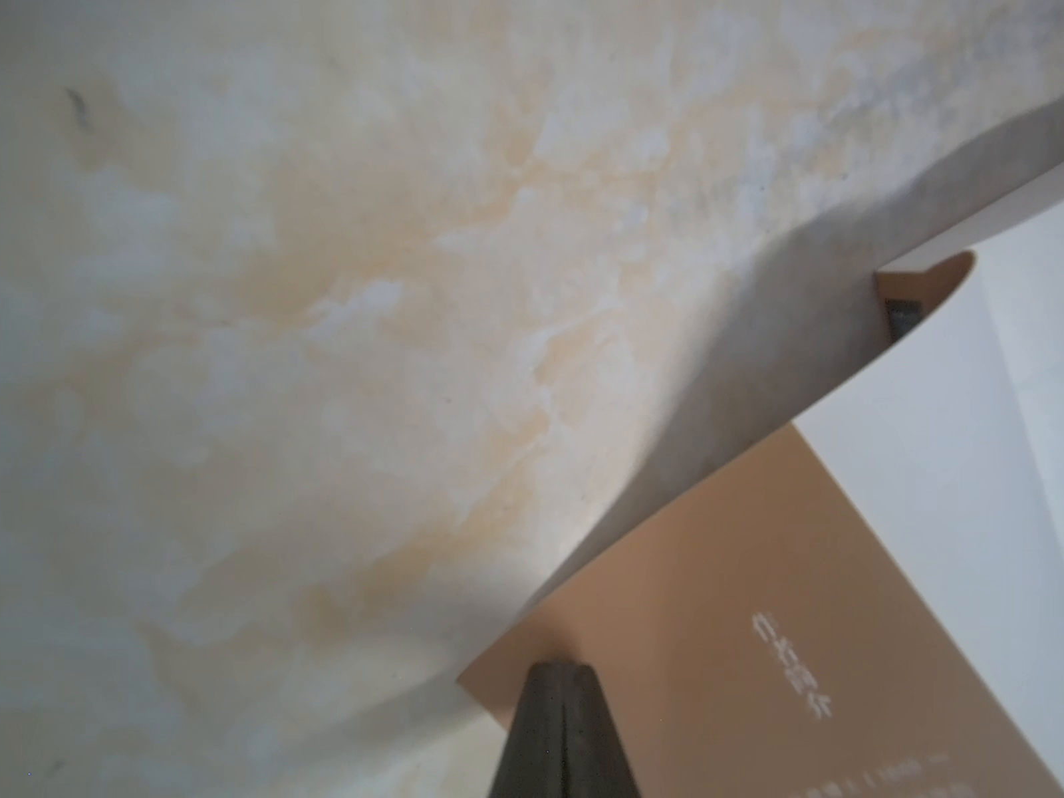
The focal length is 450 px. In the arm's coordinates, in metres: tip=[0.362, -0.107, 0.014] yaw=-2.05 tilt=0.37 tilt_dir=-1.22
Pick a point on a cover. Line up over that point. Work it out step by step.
Cover: pixel (723, 587)
Going straight down, the gripper lands at: (537, 657)
Offset right in the image ≈ 0.031 m
Offset up in the image ≈ 0.020 m
Image right, in the arm's axes = (cos(yaw), sin(yaw)) = (cos(-2.05), sin(-2.05)) = (-0.461, -0.887)
Image up, in the arm's axes = (-sin(yaw), cos(yaw)) = (0.887, -0.461)
Move = offset right × image right + offset up × image up = 0.031 × (-0.461, -0.887) + 0.020 × (0.887, -0.461) = (0.003, -0.037) m
Target = tip + move = (0.362, -0.107) + (0.003, -0.037) = (0.365, -0.144) m
Distance to move = √(0.003² + (-0.037)²) = 0.037 m
Lined up before moving (within 0.02 m)? 0.037 ≥ 0.02, so no
